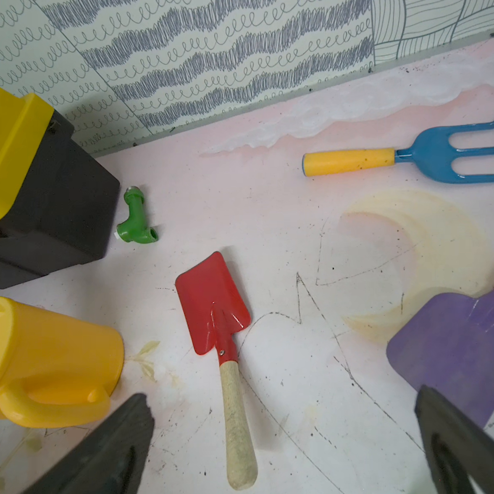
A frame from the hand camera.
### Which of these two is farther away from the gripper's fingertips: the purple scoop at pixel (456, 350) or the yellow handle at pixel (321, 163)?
The yellow handle.

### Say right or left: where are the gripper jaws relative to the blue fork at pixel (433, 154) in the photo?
Left.

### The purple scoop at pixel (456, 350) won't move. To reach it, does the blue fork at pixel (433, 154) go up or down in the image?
Down.

